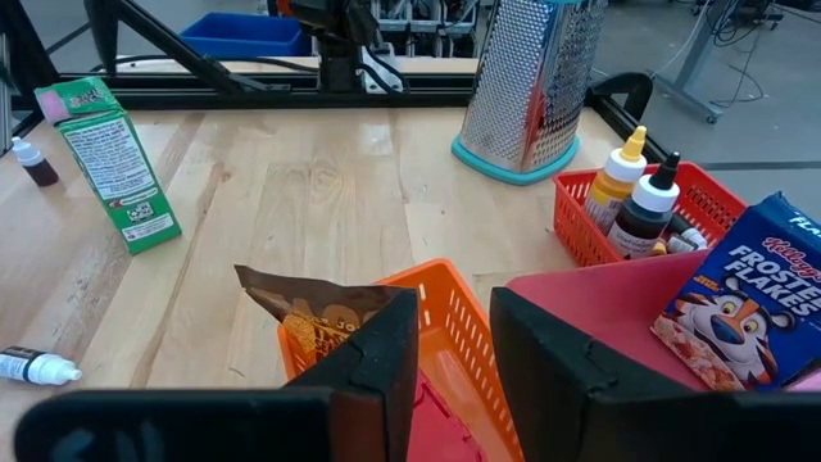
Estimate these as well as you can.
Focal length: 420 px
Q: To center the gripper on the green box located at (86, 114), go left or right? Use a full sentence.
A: Horizontally, the green box located at (86, 114) is offset from the gripper to the left.
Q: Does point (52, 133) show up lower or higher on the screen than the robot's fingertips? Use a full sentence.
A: In the photo, point (52, 133) appears higher than the robot's fingertips.
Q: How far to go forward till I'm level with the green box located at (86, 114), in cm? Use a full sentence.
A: Looking down the gripper's axis, the fingertips are behind the green box located at (86, 114) by 19.1 cm.
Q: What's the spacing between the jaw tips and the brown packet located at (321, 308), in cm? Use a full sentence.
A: From the end effector fingertips to the brown packet located at (321, 308) it is 9.3 cm.
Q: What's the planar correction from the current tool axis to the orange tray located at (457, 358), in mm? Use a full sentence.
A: To center the orange tray located at (457, 358) on the tool axis, the gripper moves 19 mm right and 123 mm down.
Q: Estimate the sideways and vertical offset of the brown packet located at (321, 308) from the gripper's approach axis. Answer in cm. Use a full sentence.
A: In the gripper frame, pointing the fingers straight at the brown packet located at (321, 308) calls for a shift of 5.1 cm left and 4.1 cm down.
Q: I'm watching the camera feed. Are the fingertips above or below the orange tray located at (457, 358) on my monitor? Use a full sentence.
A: In the 2D image, the fingertips are above the orange tray located at (457, 358).
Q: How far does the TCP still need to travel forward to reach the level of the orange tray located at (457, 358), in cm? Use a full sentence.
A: Measured along the approach axis, the fingertips are short of the orange tray located at (457, 358) by 13.9 cm.
